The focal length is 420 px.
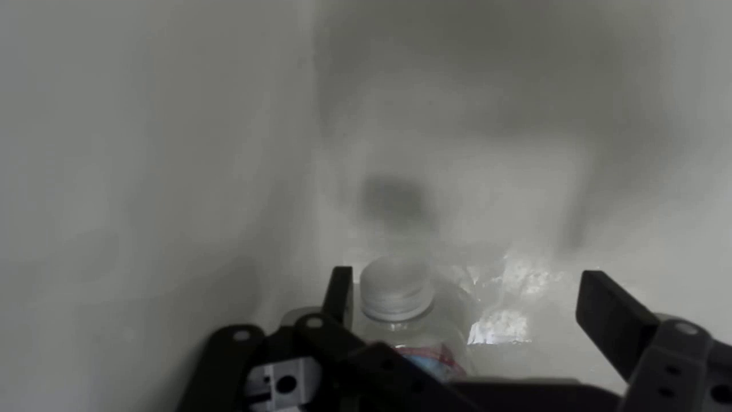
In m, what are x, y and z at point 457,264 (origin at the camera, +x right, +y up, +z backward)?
(0.040, -0.026, -0.189)

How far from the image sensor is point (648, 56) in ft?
0.471

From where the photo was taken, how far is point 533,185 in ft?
0.552

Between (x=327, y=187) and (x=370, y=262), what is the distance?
3.9 centimetres

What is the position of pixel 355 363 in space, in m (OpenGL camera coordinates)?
(-0.003, -0.032, -0.086)

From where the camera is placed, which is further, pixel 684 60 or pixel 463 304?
pixel 463 304

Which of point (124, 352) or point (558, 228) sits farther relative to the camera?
point (558, 228)

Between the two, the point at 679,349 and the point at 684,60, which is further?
the point at 684,60

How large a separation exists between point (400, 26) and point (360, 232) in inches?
3.43

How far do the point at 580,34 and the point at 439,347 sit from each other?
0.438ft

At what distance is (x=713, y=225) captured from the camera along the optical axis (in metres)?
0.162

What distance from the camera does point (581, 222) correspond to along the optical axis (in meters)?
0.171

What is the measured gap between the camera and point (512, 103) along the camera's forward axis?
0.157 m

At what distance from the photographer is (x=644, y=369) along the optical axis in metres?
0.082

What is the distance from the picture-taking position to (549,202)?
170 mm

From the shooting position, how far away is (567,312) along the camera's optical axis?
0.622ft

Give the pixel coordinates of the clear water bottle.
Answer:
(416,329)
